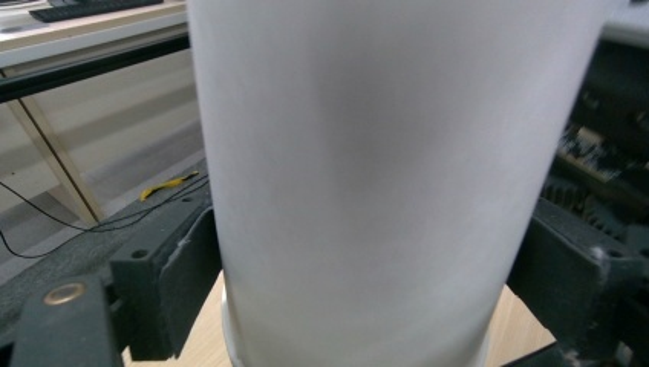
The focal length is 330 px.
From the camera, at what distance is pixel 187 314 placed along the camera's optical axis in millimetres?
74

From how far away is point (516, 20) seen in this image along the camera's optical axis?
0.124 ft

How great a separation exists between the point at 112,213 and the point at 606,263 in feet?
5.524

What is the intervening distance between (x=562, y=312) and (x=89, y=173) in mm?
1872

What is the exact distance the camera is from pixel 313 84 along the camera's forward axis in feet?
0.137

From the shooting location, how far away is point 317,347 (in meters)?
0.066

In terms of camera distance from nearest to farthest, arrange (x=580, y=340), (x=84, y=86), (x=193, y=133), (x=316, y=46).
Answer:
(x=316, y=46) → (x=580, y=340) → (x=84, y=86) → (x=193, y=133)

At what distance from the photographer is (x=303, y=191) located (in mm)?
50

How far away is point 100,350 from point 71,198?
1550 millimetres

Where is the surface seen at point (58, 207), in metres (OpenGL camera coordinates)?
(-1.087, -0.096, -1.346)

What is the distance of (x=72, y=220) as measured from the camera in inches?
52.94

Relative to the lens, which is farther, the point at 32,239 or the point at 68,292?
the point at 32,239

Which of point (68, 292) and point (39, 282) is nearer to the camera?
point (68, 292)

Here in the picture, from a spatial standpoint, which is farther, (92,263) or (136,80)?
(136,80)

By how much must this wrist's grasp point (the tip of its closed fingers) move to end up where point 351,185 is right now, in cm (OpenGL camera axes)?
(-0.6, 0.7, 6.6)

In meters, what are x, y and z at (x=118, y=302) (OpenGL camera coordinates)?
(-0.039, -0.022, -0.062)

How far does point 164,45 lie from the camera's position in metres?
1.015

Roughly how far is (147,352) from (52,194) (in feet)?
5.319

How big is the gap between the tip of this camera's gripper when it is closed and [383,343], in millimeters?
55

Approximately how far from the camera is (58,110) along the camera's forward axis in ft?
3.696

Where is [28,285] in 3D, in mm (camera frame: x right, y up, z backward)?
(-1021, -349, -1135)

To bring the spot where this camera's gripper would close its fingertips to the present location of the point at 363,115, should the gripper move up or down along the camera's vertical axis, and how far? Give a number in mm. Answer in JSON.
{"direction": "up", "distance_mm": 16}

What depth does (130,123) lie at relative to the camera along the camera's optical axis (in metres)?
1.375

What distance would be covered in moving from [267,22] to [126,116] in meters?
1.557

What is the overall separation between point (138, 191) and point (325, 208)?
5.698 feet

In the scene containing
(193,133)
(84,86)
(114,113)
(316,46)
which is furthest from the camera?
(193,133)

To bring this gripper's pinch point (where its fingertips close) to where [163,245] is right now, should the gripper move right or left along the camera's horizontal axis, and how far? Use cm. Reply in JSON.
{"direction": "left", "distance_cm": 4.2}
